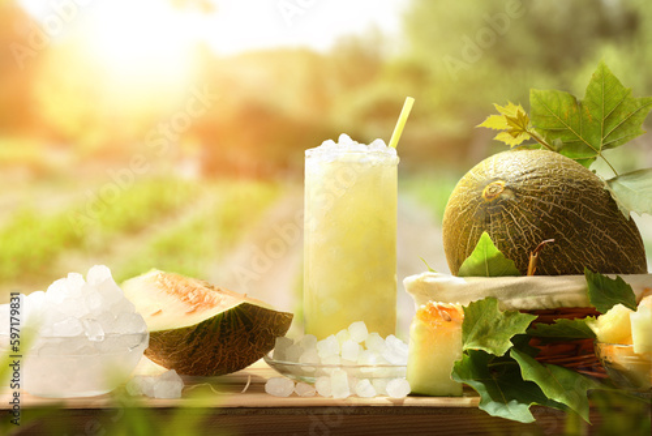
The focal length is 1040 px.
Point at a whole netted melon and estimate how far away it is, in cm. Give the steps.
Position in the image: (541, 216)
Edges: (450, 197), (640, 239)
Span in pixels = √((640 − 450)² + (239 − 197)²) = 195 px
True span ≈ 14.7 cm
Depth = focal length × true span ÷ span in pixels = 1040 × 14.7 ÷ 195 = 78.4 cm
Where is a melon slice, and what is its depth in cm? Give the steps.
Position in the image: (202, 324)
Edges: (125, 295), (273, 343)
Span in pixels = √((273 − 125)² + (343 − 295)²) = 156 px
True span ≈ 11.3 cm
Depth = focal length × true span ÷ span in pixels = 1040 × 11.3 ÷ 156 = 75.3 cm
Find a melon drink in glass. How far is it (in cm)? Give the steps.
Position in the image: (351, 236)
Edges: (348, 325), (351, 140)
Span in pixels = √((351 − 348)² + (325 − 140)²) = 185 px
True span ≈ 14.4 cm
Depth = focal length × true span ÷ span in pixels = 1040 × 14.4 ÷ 185 = 81.0 cm
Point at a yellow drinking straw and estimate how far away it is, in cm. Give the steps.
Position in the image: (402, 122)
Edges: (391, 146), (411, 97)
Span in pixels = √((411 − 391)² + (146 − 97)²) = 53 px
True span ≈ 4.3 cm
Depth = focal length × true span ÷ span in pixels = 1040 × 4.3 ÷ 53 = 84.4 cm
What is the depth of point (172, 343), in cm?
74.8
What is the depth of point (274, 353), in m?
0.779
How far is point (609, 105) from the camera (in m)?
0.824
